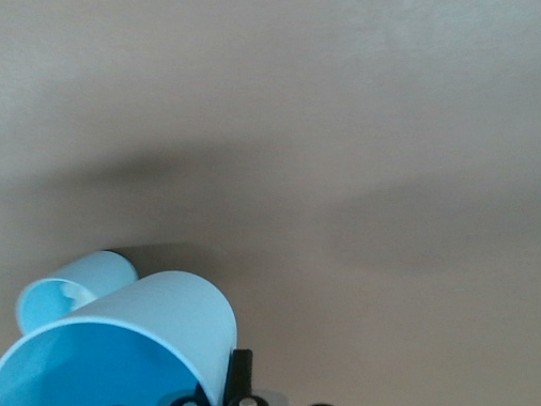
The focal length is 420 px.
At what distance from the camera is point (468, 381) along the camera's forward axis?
0.395 metres

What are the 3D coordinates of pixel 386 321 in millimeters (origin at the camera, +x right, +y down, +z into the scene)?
(108, 111, 386)

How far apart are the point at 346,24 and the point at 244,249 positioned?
204 millimetres

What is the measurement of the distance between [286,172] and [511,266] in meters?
0.212

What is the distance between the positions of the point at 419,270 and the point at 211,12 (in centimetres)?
27.9

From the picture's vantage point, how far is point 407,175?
348 millimetres

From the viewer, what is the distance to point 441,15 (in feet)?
1.027

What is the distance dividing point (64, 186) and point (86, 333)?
0.797 feet

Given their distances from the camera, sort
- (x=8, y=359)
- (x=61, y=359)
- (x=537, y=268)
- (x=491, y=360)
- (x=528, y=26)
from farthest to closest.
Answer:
(x=491, y=360), (x=537, y=268), (x=528, y=26), (x=61, y=359), (x=8, y=359)

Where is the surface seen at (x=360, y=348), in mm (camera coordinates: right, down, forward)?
(87, 141, 396)

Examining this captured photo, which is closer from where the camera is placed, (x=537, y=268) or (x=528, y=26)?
(x=528, y=26)

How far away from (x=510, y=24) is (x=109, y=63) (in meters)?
0.310

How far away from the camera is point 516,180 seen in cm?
34.1

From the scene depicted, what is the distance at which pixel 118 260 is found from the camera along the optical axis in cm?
36.6

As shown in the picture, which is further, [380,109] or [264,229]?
[264,229]

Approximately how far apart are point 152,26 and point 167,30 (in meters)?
0.012

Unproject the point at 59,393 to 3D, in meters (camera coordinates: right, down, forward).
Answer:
(-0.081, 0.073, 0.151)

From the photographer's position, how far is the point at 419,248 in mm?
364

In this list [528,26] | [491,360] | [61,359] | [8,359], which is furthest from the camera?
[491,360]

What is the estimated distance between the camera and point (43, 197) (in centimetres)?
37.6

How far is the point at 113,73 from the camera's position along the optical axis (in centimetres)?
34.1

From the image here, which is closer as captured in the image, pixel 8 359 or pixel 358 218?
pixel 8 359

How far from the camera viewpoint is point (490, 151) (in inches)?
13.25
